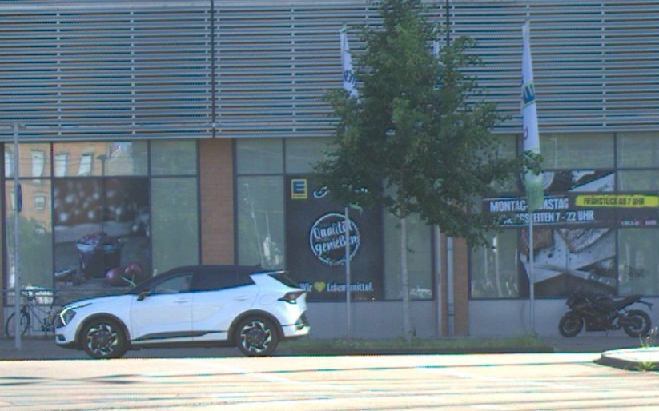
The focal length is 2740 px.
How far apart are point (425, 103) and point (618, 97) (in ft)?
34.4

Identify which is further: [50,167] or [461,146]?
[50,167]

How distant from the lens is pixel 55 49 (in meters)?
62.9

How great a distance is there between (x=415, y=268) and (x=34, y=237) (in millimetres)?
8822

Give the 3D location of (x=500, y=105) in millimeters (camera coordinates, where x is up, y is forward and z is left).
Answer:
(1912, 53018, -3304)

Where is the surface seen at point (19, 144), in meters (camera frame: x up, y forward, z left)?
(1.41, 63.51, 7.16)

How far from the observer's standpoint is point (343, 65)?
6263 cm

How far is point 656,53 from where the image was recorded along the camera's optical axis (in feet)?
204

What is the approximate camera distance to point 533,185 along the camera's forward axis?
6303 centimetres

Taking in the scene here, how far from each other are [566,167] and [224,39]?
836cm

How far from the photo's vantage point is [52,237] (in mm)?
63544

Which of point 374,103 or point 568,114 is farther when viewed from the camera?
point 568,114

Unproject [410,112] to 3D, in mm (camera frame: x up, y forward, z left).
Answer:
(1827, 54143, -1593)

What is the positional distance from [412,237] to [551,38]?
5789 mm

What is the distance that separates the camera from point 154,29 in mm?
62793

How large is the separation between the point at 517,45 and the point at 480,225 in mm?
8850

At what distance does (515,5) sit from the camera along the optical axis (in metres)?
62.6

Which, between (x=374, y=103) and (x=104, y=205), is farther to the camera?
(x=104, y=205)

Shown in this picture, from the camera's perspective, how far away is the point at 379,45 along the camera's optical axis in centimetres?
6258

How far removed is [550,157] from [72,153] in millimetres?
13631

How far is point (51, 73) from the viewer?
62963 mm
